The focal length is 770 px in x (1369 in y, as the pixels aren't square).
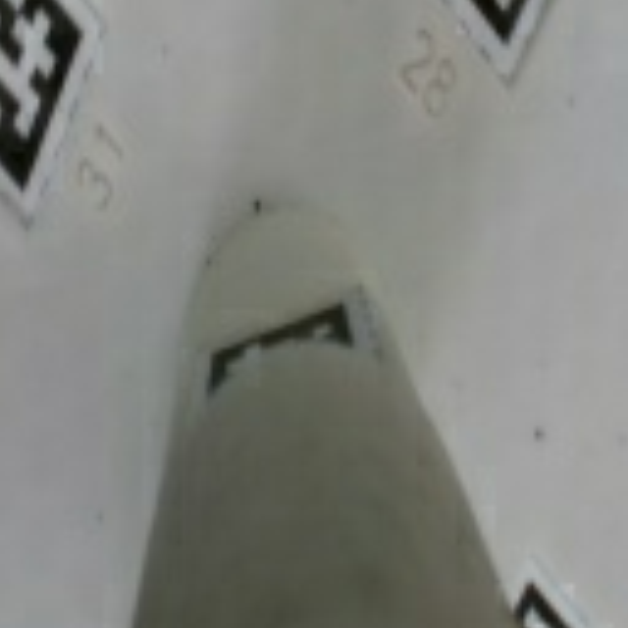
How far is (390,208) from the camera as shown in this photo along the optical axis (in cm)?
14.2

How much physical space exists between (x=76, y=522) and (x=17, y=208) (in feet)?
0.117

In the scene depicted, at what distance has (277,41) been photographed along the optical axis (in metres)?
0.136

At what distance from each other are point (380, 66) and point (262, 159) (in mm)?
23

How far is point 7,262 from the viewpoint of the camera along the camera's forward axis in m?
0.138

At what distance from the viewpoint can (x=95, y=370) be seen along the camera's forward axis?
143 mm

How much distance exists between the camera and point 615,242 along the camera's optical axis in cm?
14.6

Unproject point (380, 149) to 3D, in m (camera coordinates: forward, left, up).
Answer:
(0.140, -0.012, 0.017)

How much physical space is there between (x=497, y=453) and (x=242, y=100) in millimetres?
62

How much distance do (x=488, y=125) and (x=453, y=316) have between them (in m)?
0.020

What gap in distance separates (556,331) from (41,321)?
0.096m

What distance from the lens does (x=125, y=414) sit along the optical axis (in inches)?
5.68

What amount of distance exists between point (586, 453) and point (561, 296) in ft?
0.061

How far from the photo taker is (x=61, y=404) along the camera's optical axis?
0.469ft

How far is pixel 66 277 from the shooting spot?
140 mm

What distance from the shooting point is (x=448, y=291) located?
145 mm

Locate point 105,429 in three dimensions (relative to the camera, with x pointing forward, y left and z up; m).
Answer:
(0.144, 0.039, -0.012)

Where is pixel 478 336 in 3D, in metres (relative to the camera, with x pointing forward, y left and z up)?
(0.147, -0.031, -0.002)
